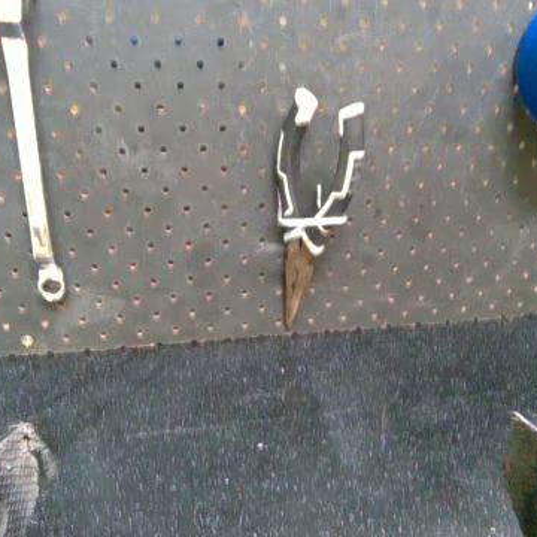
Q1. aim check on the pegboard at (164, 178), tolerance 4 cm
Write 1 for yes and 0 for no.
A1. 0

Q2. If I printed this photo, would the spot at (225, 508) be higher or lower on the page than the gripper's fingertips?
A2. Lower

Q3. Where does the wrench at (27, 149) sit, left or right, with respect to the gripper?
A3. Left

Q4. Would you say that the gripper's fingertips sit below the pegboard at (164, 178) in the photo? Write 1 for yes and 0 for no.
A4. 1

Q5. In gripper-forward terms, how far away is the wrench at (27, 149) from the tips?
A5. 21.5 cm

